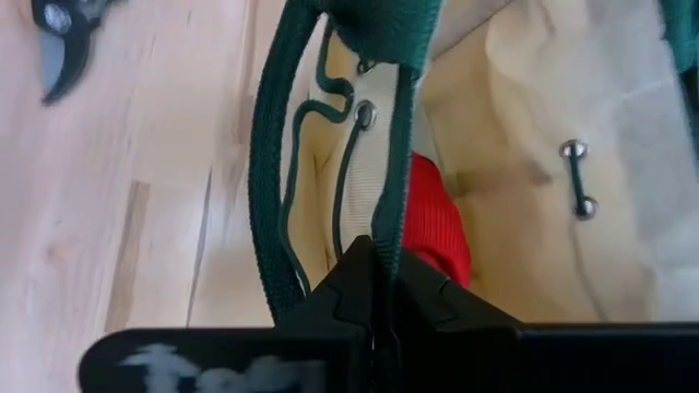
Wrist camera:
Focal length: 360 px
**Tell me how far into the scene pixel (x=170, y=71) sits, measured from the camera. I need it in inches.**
8.7

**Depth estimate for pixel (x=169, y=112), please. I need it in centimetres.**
21.8

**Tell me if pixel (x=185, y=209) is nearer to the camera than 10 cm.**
No.

